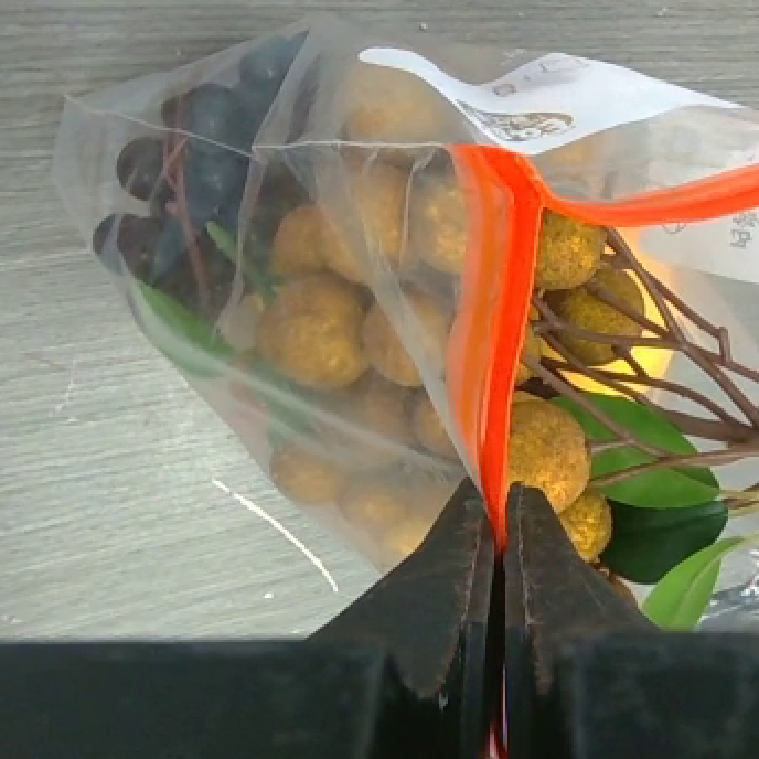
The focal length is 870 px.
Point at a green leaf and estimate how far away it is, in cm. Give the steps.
Position in the image: (651, 539)
Opposite edges: (609, 544), (711, 542)
Size in pixels = √((711 - 609)² + (544 - 542)²) = 102 px
Real size ≈ 2.5 cm
Distance = focal length · real size / size in pixels = 870 · 2.5 / 102 = 21.3 cm
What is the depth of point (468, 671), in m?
0.078
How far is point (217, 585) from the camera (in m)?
0.372
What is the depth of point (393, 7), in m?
0.342
